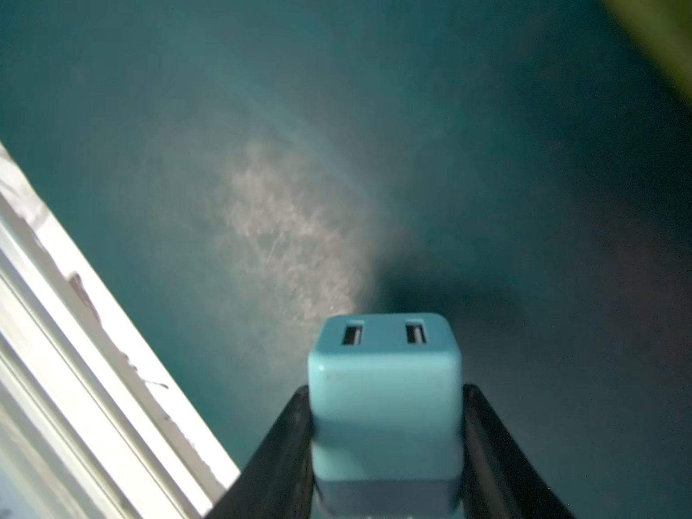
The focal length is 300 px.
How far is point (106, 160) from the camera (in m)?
0.129
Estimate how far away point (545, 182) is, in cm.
11.4
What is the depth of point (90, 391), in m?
0.146
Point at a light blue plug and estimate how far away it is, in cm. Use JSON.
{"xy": [382, 362], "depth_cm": 7.7}
